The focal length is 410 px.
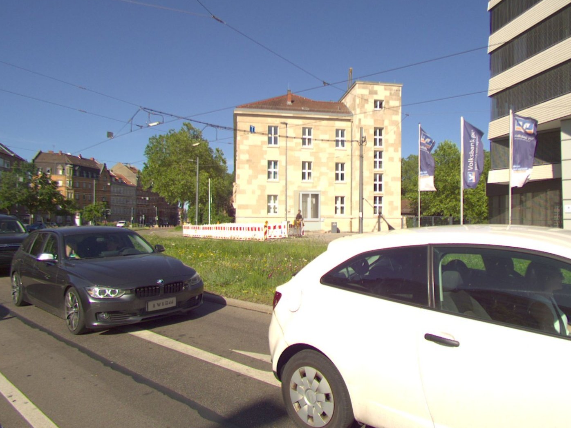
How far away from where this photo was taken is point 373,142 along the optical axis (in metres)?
42.3

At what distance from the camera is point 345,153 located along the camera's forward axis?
43.4 meters

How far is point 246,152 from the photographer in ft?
138

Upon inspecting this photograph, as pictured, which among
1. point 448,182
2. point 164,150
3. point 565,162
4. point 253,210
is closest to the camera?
point 565,162

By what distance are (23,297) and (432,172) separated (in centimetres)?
2230

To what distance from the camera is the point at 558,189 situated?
3018 centimetres

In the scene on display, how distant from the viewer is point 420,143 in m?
24.3

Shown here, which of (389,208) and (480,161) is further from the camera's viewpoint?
(389,208)

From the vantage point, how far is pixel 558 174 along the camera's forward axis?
97.5 feet

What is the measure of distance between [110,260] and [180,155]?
6357 cm

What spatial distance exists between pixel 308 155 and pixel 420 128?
19.4m

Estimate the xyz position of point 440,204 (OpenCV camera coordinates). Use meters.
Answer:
(25.21, -1.46, 65.26)

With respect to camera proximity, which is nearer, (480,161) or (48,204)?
(480,161)

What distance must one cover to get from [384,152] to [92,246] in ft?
123

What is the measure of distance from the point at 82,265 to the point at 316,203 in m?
37.6

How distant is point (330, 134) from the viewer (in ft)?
142

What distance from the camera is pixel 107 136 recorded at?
70.4 feet

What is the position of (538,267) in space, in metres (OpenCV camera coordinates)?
(1.58, 0.33, 2.48)

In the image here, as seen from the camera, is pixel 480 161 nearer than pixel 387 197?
Yes

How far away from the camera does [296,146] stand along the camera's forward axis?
42.7 metres

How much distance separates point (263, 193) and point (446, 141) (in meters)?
40.8

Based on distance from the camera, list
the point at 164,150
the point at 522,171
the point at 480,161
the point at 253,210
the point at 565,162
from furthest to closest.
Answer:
the point at 164,150
the point at 253,210
the point at 565,162
the point at 480,161
the point at 522,171

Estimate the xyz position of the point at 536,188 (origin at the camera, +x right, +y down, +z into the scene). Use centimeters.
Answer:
(2056, -202, 3256)
